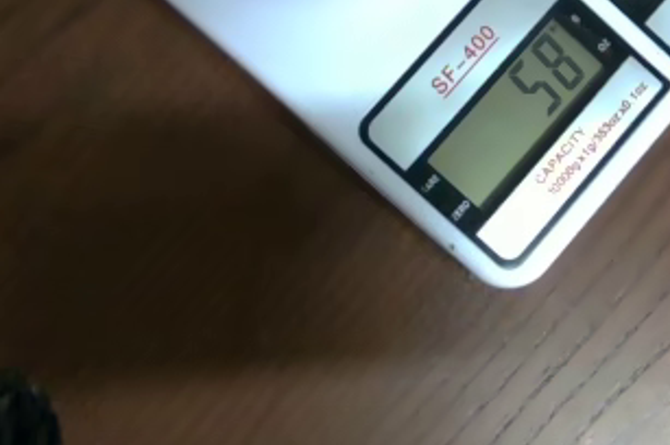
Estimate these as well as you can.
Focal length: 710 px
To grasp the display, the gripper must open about two centimetres.
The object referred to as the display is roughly five centimetres long.
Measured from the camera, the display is nineteen centimetres away.
